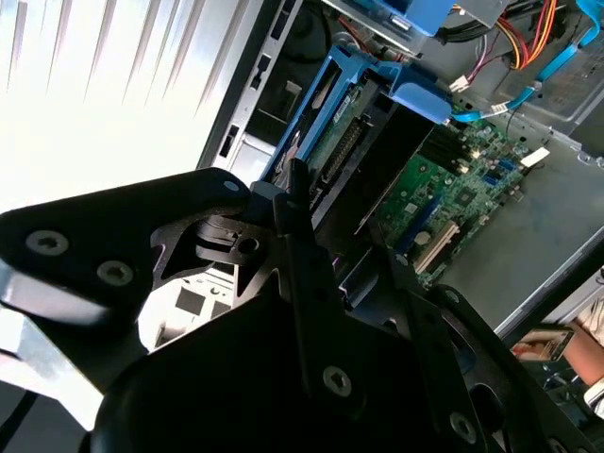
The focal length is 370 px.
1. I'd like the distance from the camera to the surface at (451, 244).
Approximately 19.7 in.
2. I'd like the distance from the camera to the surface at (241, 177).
Approximately 11.9 in.
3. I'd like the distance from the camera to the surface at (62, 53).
Approximately 15.8 in.
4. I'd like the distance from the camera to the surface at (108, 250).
Approximately 2.9 in.
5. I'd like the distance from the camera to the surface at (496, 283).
Approximately 17.3 in.
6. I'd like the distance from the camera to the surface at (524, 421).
Approximately 3.4 in.
